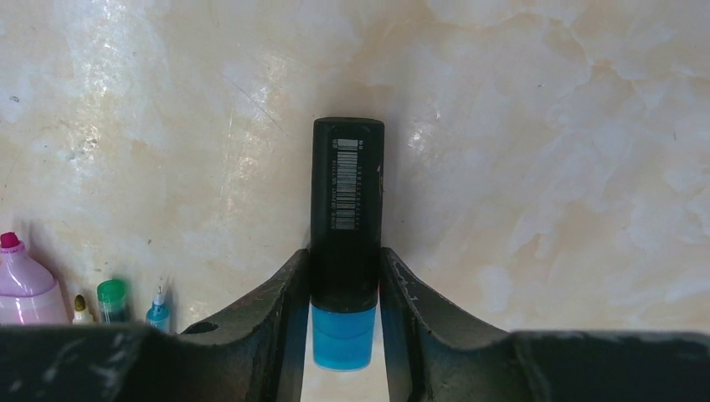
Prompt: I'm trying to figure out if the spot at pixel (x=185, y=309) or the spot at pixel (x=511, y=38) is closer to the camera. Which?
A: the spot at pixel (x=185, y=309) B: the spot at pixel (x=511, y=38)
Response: B: the spot at pixel (x=511, y=38)

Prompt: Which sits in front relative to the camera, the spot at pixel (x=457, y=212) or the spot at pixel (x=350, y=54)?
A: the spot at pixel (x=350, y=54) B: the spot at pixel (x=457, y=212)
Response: A: the spot at pixel (x=350, y=54)

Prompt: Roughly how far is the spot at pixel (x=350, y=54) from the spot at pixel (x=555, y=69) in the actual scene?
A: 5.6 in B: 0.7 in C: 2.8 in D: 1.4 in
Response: C: 2.8 in

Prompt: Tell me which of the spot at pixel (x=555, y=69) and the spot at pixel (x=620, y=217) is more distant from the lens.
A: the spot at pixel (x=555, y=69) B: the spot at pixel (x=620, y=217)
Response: B: the spot at pixel (x=620, y=217)

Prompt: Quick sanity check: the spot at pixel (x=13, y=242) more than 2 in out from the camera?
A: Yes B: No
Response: A: Yes

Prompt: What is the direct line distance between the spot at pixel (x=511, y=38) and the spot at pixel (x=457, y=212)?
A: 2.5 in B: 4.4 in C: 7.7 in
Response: A: 2.5 in

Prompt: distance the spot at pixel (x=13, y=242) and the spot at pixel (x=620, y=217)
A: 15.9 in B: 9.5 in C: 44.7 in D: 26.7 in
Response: B: 9.5 in

